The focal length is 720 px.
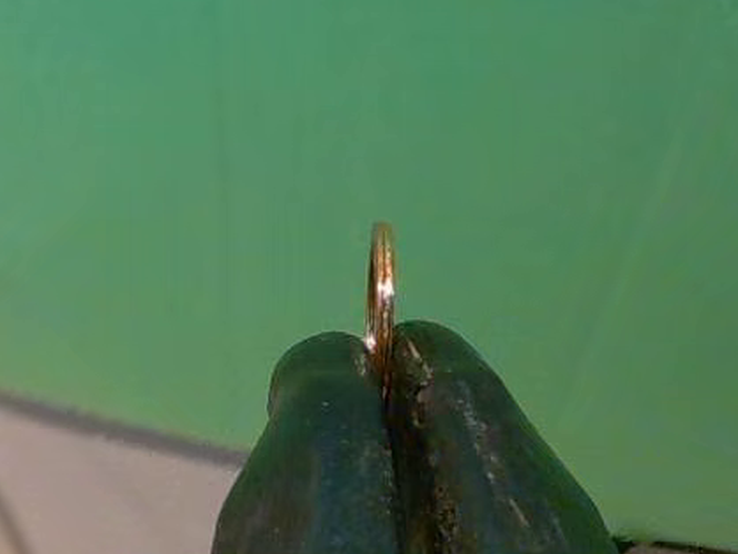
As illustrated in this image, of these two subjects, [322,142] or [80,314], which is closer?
[322,142]

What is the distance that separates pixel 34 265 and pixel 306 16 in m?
0.158

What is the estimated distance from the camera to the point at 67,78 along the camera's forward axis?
0.217 metres

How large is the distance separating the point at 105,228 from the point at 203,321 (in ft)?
0.168

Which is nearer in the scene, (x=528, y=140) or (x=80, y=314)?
(x=528, y=140)

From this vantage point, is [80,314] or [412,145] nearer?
[412,145]

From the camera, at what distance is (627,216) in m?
0.207

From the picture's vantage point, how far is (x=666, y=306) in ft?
0.731

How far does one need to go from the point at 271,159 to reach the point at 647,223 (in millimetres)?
113

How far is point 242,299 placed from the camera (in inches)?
10.18

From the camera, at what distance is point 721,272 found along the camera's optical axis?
21.3cm

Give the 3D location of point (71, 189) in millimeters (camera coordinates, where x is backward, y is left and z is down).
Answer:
(-245, 106, -31)

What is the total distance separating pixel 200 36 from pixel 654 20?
0.120 metres

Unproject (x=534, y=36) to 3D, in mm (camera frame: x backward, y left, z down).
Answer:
(-183, -42, -61)

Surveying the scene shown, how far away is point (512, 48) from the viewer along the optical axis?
0.185 m

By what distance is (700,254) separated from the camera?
21.0 cm

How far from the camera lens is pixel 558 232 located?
0.215m

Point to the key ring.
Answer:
(378, 288)
